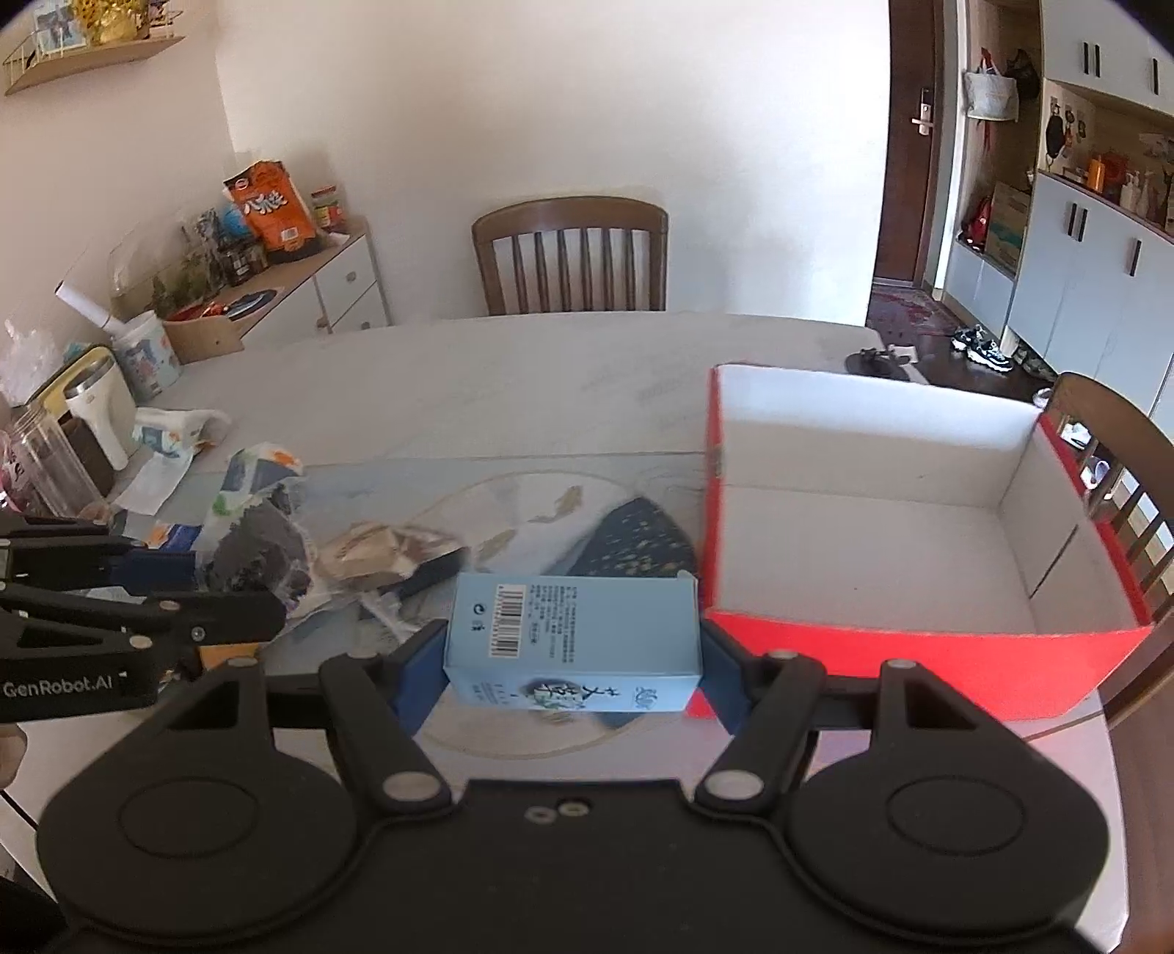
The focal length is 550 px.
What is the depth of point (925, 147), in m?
2.041
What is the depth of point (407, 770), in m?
0.058
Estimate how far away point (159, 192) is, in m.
0.789
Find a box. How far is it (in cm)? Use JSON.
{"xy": [593, 643], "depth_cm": 13.1}
